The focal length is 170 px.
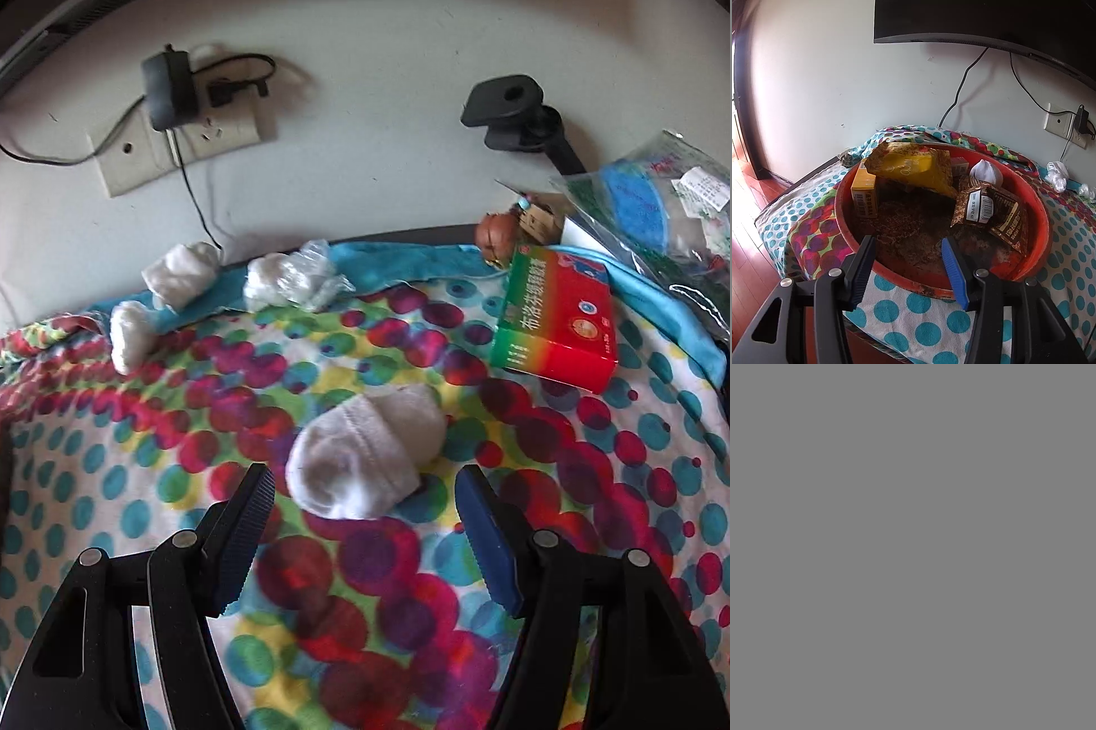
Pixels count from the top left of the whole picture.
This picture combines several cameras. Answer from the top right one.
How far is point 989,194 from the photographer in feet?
0.702

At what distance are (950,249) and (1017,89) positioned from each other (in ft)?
1.606

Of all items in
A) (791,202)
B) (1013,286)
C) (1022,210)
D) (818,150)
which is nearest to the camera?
(1013,286)

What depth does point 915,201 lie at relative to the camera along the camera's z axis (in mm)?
268

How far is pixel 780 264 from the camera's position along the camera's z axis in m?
0.294

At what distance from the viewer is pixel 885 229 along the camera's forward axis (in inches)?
8.58

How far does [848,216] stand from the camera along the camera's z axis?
0.207m

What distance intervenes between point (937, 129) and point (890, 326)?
0.466 meters

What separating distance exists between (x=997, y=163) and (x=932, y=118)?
0.887 ft

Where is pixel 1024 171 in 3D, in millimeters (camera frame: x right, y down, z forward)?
(295, -32, 390)

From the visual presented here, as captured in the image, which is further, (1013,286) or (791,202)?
(791,202)

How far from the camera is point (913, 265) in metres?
0.175

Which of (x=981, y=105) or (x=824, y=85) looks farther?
(x=824, y=85)

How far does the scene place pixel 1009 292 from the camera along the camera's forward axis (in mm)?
60

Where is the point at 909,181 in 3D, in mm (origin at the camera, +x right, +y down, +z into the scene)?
(-5, -1, 226)

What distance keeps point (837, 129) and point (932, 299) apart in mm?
744

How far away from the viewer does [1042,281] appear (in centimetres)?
14.3
